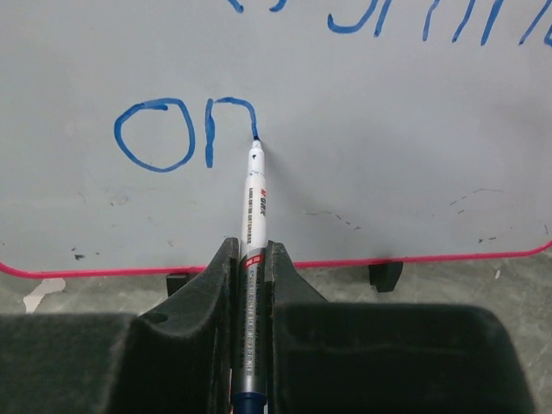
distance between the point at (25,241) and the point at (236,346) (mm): 174
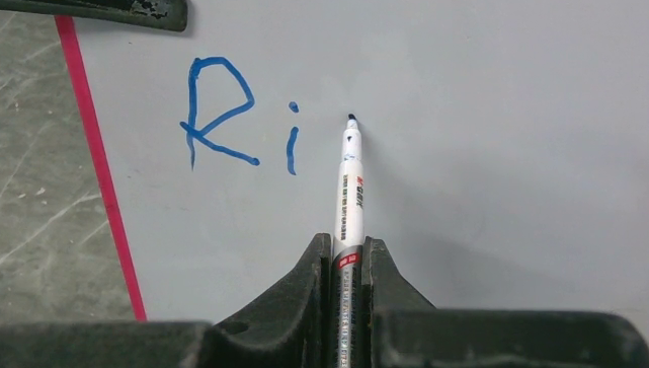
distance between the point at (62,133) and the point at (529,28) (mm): 374
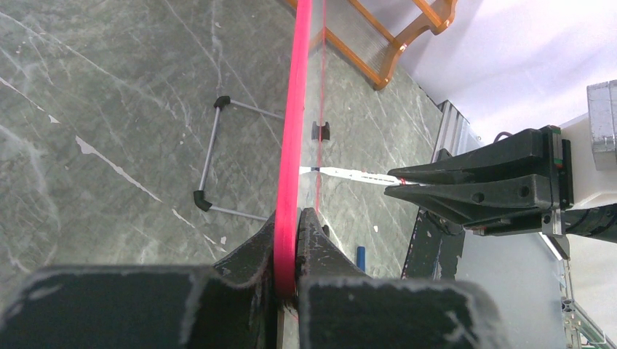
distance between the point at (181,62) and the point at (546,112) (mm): 794
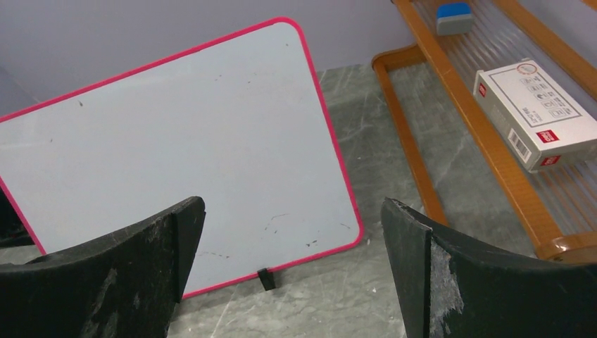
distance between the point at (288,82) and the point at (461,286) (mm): 316
